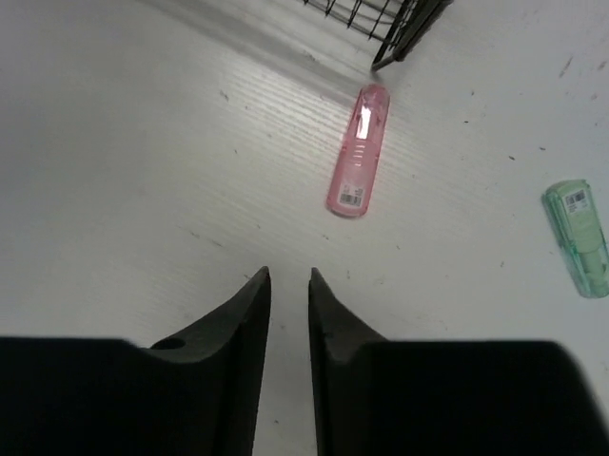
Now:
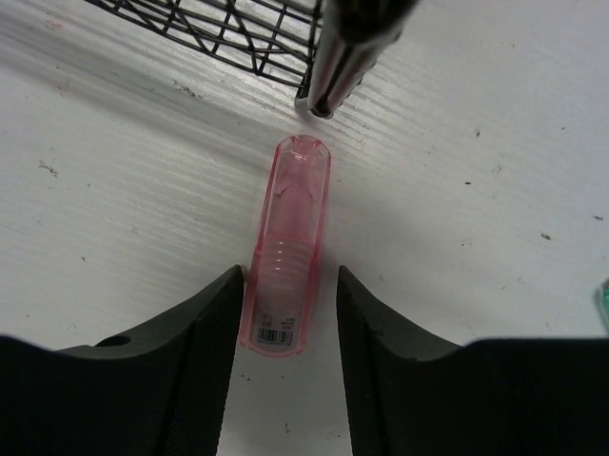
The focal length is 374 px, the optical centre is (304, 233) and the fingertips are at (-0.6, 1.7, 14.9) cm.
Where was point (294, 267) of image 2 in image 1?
[365, 157]
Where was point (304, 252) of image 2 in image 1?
[371, 149]
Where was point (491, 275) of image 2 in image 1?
[478, 180]
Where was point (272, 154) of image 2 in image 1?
[356, 95]
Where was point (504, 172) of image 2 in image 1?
[487, 117]
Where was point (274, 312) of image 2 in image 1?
[351, 184]
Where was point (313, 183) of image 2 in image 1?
[379, 111]
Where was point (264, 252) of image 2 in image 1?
[347, 147]
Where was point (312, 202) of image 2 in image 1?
[378, 121]
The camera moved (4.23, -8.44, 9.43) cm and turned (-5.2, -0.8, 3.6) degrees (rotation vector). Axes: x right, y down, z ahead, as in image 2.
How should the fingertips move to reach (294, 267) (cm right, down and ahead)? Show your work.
In image 1: (365, 157)
Lens distortion: small
Without the rotation = (365, 157) rotated by (5.2, 0.8, -3.6) degrees = (366, 117)
Shift in y = 117 − 267 = -150 px
Pixels from centre = 117 − 233 = -116 px
Depth = (focal length × move down − pixels from centre × move ahead) ÷ shift = (374 × (-8.44) − (-116) × 9.43) ÷ (-150) = (-3156.56 − (-1093.88)) ÷ (-150) = -2062.68 ÷ (-150) = 13.8 cm
Right of the camera = (x − centre x) × depth ÷ focal length = (294 − 304) × 13.8 ÷ 374 = -0.4 cm
Down from the camera = (y − centre y) × depth ÷ focal length = (267 − 233) × 13.8 ÷ 374 = 1.3 cm
From the fingertips = (right, down, depth) − fingertips = (-0.4, 1.3, 13.8) − (-0.6, 1.7, 14.9) = (0.2, -0.4, -1.1) cm
Between the fingers? maybe
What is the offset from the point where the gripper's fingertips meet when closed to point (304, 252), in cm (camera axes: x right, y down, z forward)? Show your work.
In image 1: (371, 149)
Lens distortion: small
Without the rotation = (371, 149) rotated by (5.2, 0.8, -3.6) degrees = (372, 108)
Shift in y = 108 − 252 = -144 px
Pixels from centre = 108 − 233 = -125 px
Depth = (focal length × move down − pixels from centre × move ahead) ÷ shift = (374 × (-8.44) − (-125) × 9.43) ÷ (-144) = (-3156.56 − (-1178.75)) ÷ (-144) = -1977.81 ÷ (-144) = 13.7 cm
Right of the camera = (x − centre x) × depth ÷ focal length = (304 − 304) × 13.7 ÷ 374 = 0.0 cm
Down from the camera = (y − centre y) × depth ÷ focal length = (252 − 233) × 13.7 ÷ 374 = 0.7 cm
From the fingertips = (right, down, depth) − fingertips = (0.0, 0.7, 13.7) − (-0.6, 1.7, 14.9) = (0.6, -1.0, -1.2) cm
Between the fingers? maybe
